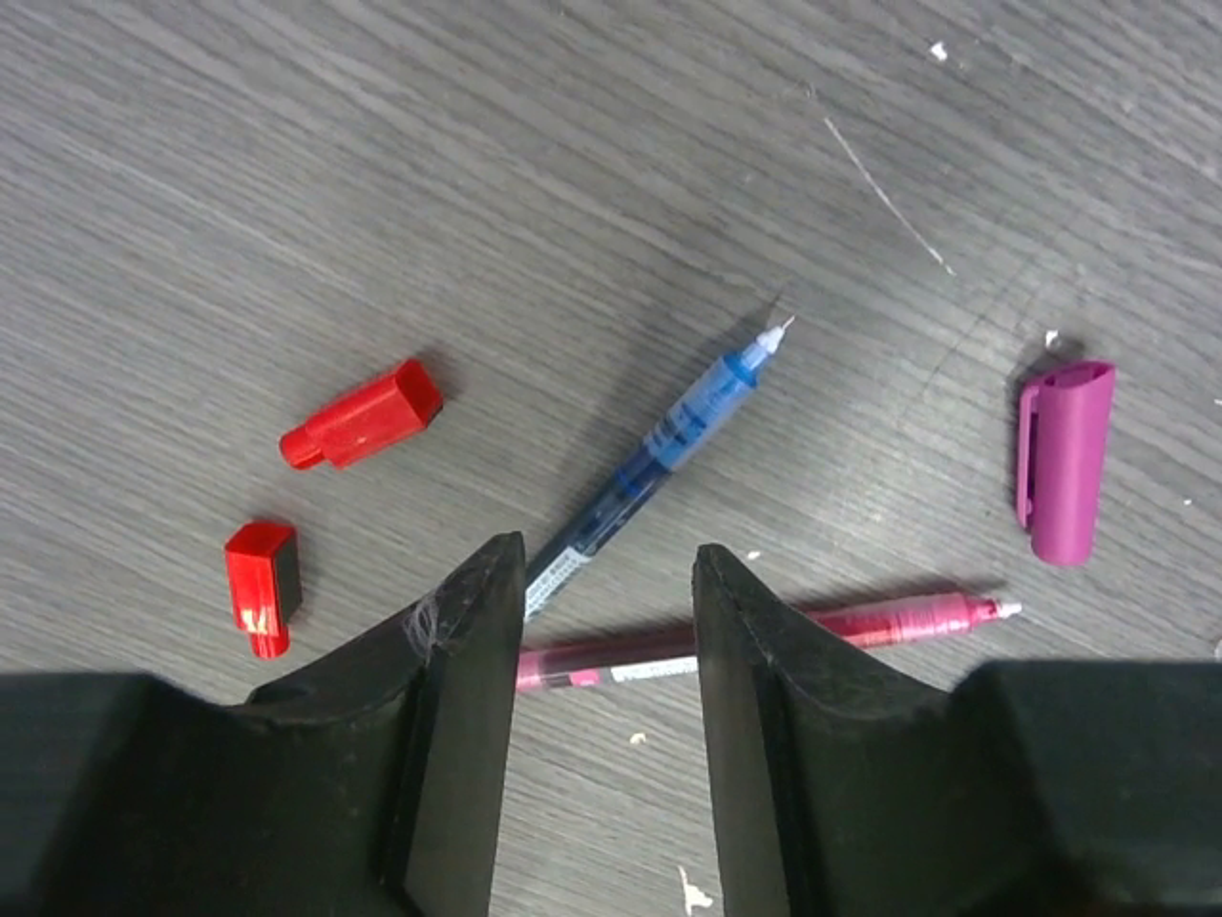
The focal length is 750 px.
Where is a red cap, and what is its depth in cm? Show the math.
Position in the image: (359, 419)
Edges: (288, 465), (434, 384)
Span in the image = √((434 - 288)² + (465 - 384)²) = 167 px
True span ≈ 3.5 cm
Distance = focal length × true span / span in the image = 750 × 3.5 / 167 = 15.7 cm
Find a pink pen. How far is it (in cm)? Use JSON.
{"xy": [894, 621], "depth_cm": 16.4}
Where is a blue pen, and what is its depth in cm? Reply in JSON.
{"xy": [659, 461], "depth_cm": 14.9}
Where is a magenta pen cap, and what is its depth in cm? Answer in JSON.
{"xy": [1064, 465], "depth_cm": 14.0}
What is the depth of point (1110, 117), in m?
0.12
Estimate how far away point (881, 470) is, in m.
0.15
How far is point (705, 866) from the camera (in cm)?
22.0
